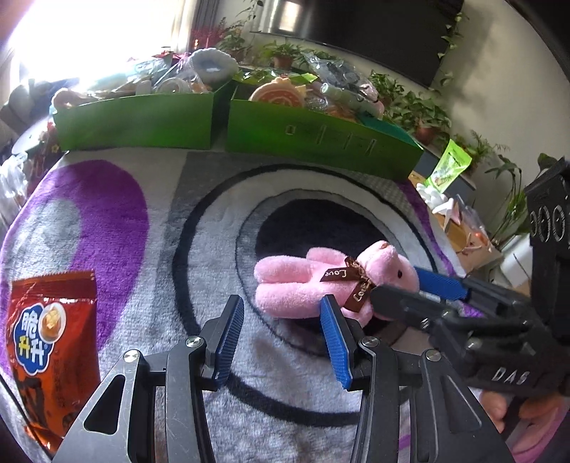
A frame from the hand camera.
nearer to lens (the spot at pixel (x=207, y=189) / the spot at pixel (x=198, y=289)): spot at pixel (x=198, y=289)
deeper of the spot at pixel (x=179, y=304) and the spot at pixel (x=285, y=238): spot at pixel (x=285, y=238)
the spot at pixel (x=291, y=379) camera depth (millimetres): 113
